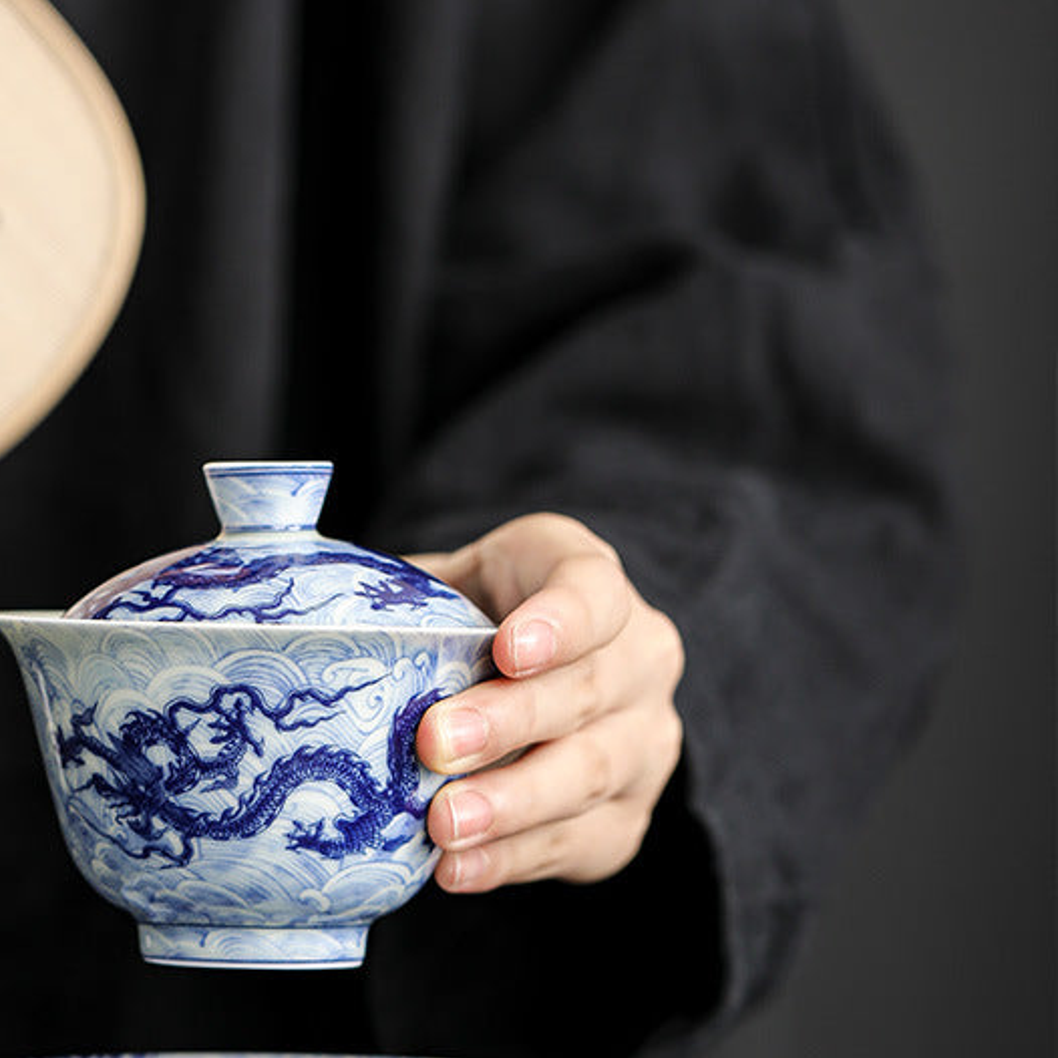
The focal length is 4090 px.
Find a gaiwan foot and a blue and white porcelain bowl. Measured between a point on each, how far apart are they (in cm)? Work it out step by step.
Gaiwan foot: pixel (252, 946), depth ≈ 78.8 cm
Blue and white porcelain bowl: pixel (250, 727), depth ≈ 76.4 cm
Gap across the image ≈ 4.3 cm
Depth gap = 78.8 - 76.4 = 2.4 cm
Distance = sqrt(gap across the image^2 + depth gap^2) = sqrt(4.3^2 + 2.4^2) = 4.9 cm
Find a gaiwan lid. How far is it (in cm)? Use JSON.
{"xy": [280, 570], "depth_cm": 77.4}
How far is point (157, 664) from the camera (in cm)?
76.4
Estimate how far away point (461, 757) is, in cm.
77.7
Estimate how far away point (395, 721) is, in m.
0.772
